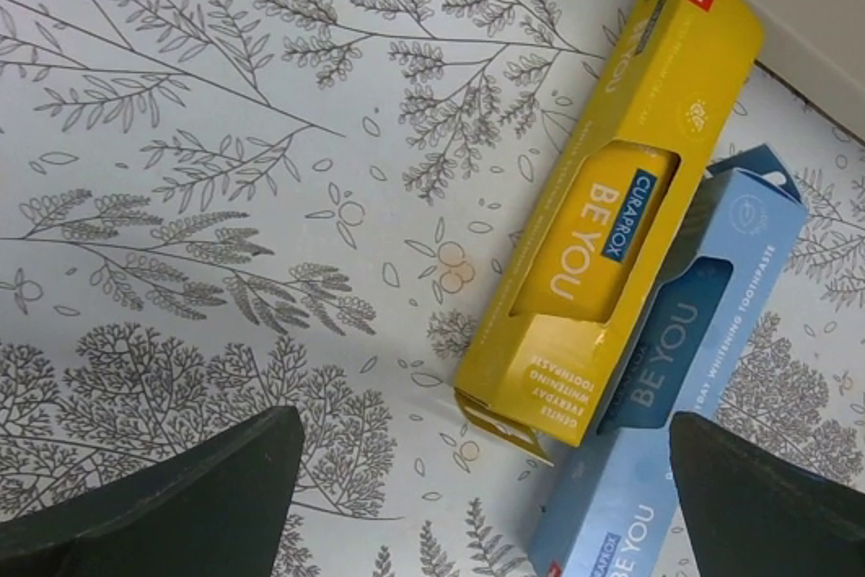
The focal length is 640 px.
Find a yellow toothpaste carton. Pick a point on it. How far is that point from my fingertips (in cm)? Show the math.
Where the fingertips would meet: at (483, 425), depth ≈ 14.9 cm
Yellow toothpaste carton: at (557, 326), depth ≈ 20.4 cm
Ahead = object depth − fingertip depth = 20.4 − 14.9 = 5.5 cm
Right of the fingertips ≈ 2.3 cm
Down from the fingertips ≈ -2.5 cm
Total distance = √(ahead² + right² + down²) = √(5.5² + 2.3² + (-2.5)²) = 6.5 cm
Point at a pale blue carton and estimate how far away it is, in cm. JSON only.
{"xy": [611, 506], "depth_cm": 21.4}
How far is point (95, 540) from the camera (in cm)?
7.4
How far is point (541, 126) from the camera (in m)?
0.23
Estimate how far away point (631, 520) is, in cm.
21.7
